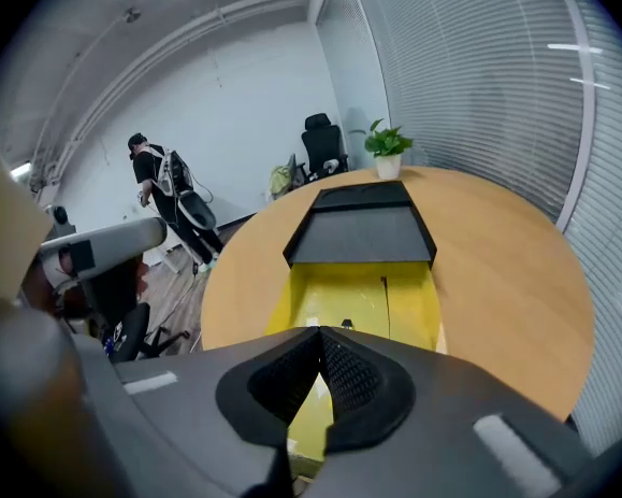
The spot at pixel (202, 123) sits 1.65 m from the camera.
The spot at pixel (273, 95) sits 1.56 m from the camera.
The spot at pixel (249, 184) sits 2.28 m from the camera.
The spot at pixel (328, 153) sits 1.91 m from the camera.
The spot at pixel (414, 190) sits 0.45 m from the camera.
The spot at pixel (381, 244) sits 0.22 m from the camera.
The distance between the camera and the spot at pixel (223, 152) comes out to 1.95 m.
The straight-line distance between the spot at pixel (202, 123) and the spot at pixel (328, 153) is 1.80 m.
